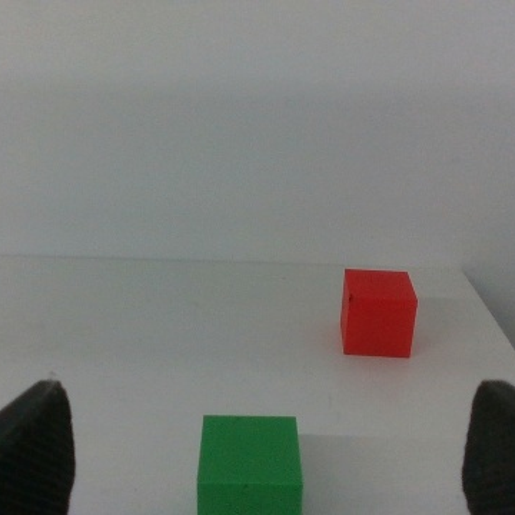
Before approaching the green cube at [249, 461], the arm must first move zero centimetres to the left and thirteen centimetres down.
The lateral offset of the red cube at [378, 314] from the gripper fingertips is ten centimetres to the right.
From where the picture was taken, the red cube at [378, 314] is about forty-eight centimetres away.
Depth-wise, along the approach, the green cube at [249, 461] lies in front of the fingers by sixteen centimetres.
